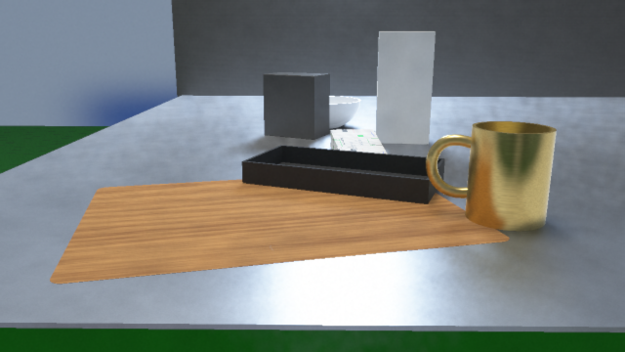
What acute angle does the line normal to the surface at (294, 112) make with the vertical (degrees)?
90°
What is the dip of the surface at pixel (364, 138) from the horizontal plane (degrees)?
14°
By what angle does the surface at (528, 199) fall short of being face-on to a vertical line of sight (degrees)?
90°
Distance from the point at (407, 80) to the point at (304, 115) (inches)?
6.4 inches
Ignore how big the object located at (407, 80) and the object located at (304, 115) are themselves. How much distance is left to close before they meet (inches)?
3.1 inches
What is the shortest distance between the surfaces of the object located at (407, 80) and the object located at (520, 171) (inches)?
11.6 inches
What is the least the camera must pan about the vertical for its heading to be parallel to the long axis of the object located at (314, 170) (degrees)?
68°
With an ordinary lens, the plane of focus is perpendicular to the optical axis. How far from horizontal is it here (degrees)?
75°
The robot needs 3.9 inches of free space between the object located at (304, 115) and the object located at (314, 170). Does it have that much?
Yes
